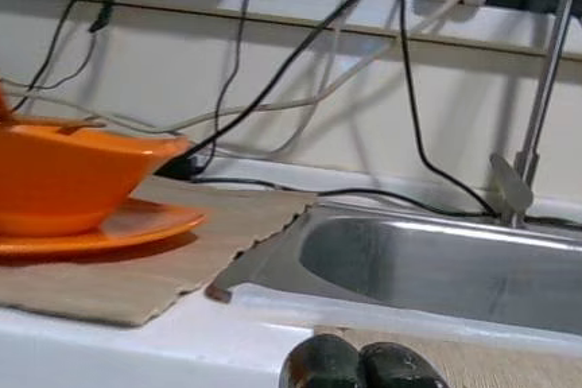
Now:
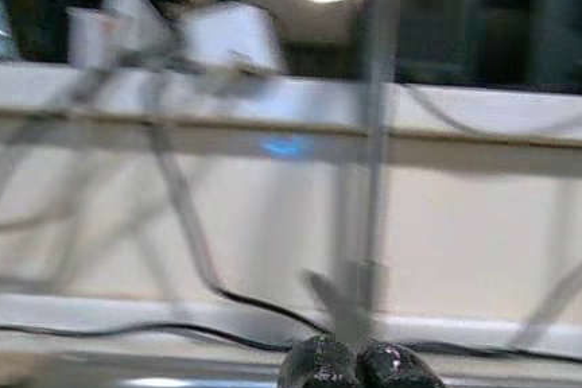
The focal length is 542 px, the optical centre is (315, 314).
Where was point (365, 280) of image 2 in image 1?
[532, 166]
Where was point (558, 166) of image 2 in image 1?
out of view
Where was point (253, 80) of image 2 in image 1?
[465, 7]
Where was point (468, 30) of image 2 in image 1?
out of view
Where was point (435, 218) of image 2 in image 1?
[577, 125]
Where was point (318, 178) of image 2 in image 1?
[494, 87]
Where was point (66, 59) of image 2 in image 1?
out of view
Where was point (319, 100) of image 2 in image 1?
[510, 26]
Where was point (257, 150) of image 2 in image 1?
[452, 62]
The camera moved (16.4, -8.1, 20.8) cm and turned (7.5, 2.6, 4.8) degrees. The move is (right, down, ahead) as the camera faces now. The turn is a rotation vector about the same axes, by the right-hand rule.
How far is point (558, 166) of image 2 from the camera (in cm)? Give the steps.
Match in image 1: out of view, so can't triangulate
Estimated depth ≈ 48.5 cm
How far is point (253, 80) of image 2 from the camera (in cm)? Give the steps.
Match in image 1: (465, 7)
Lens distortion: small
With the camera's turn undone = (465, 7) rotated by (-7.5, -2.6, -4.8) degrees = (409, 88)
Disparity in x = 409 - 253 = 156 px
Pixels from centre = 409 - 315 = 94 px
Depth = (focal length · move right - pixels from centre · move ahead) / disparity = (542 · 16.4 - 94 · 20.8) / 156 = (8888.8 - 1955.2) / 156 = 6933.6 / 156 = 44.4 cm
